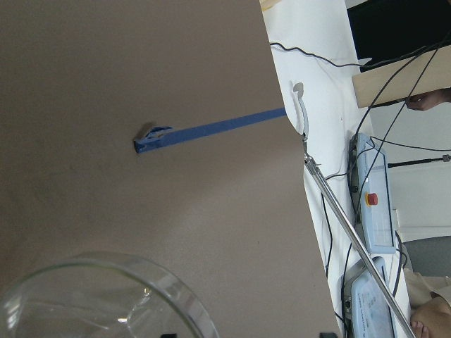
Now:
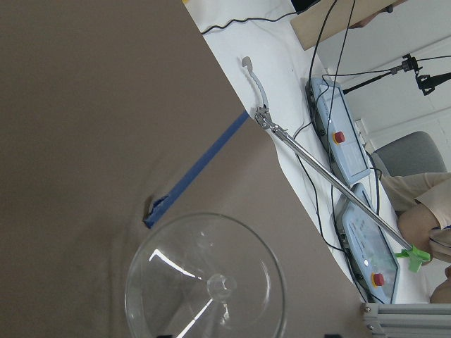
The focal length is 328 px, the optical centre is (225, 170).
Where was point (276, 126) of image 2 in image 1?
[310, 157]
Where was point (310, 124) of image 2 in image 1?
[345, 176]
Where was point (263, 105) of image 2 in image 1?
[303, 134]
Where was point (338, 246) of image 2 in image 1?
[339, 314]
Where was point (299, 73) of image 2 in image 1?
[348, 126]
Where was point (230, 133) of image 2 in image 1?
[260, 117]
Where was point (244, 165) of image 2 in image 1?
[264, 155]
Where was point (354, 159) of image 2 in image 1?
[382, 230]
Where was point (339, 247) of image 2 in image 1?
[340, 315]
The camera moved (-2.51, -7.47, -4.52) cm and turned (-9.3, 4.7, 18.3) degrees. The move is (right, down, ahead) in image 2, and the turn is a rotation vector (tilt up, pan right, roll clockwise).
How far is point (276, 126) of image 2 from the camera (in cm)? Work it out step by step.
Same point in image 1: (310, 157)
Lens distortion: small
Corrected for the turn = (310, 157) rotated by (9.3, -4.7, -18.3) degrees = (267, 82)
Shift in y = 82 − 126 = -44 px
Pixels from centre = 82 − 170 = -88 px
Depth = (focal length × move down − pixels from centre × move ahead) / shift = (328 × (-7.47) − (-88) × (-4.52)) / (-44) = (-2450.16 − 397.76) / (-44) = -2847.92 / (-44) = 64.7 cm
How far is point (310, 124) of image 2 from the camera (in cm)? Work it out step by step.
Same point in image 1: (345, 176)
Lens distortion: small
Corrected for the turn = (345, 176) rotated by (9.3, -4.7, -18.3) degrees = (305, 90)
Shift in y = 90 − 124 = -34 px
Pixels from centre = 90 − 170 = -80 px
Depth = (focal length × move down − pixels from centre × move ahead) / shift = (328 × (-7.47) − (-80) × (-4.52)) / (-34) = (-2450.16 − 361.6) / (-34) = -2811.76 / (-34) = 82.7 cm
